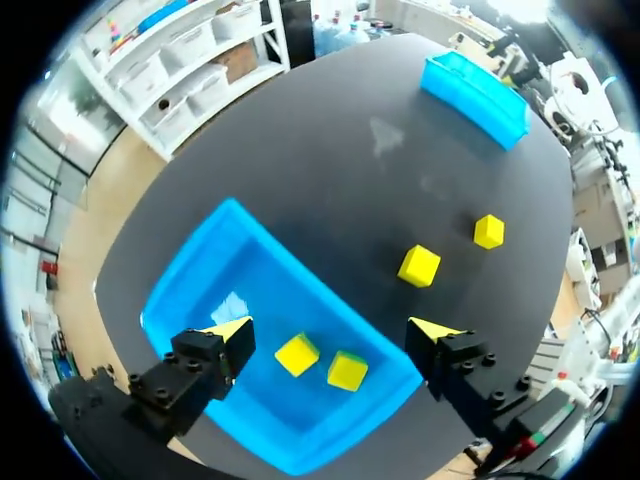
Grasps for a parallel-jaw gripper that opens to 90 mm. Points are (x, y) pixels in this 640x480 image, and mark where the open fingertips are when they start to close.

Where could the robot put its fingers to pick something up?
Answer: [[280, 330], [320, 369]]

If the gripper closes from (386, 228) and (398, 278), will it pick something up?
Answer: No

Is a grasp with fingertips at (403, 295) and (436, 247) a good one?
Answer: Yes

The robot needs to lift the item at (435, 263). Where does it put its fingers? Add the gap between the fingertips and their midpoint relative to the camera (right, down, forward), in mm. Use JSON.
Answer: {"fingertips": [[395, 257], [434, 278]], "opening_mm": 53, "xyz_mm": [94, 26, 215]}

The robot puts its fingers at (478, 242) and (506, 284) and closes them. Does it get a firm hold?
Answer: No

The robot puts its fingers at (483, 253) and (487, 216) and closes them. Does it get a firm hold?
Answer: Yes

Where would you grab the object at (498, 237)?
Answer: [[468, 211], [501, 253]]

